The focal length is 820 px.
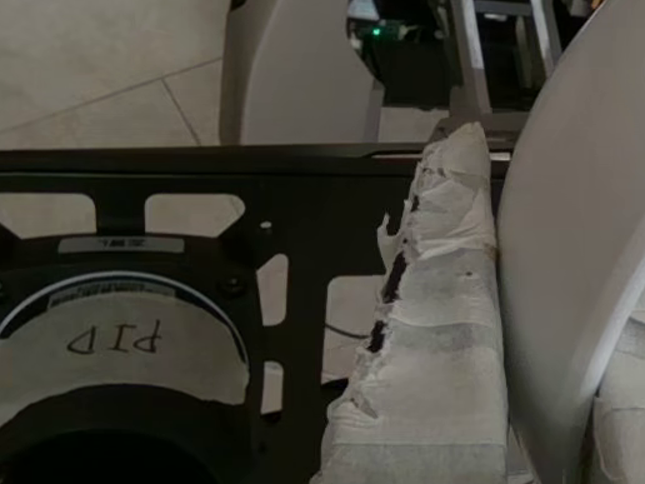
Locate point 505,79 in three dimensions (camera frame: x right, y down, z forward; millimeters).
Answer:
(207, -184, 897)

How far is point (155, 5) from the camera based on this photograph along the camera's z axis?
1156mm

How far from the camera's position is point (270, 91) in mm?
976

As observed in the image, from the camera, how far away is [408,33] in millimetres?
1056

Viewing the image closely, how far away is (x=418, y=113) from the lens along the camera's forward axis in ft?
3.951

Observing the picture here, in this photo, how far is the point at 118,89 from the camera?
1234 millimetres

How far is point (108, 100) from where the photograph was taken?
49.04 inches

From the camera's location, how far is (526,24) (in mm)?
886

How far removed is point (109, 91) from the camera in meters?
1.236

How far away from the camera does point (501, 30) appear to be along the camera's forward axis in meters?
0.911
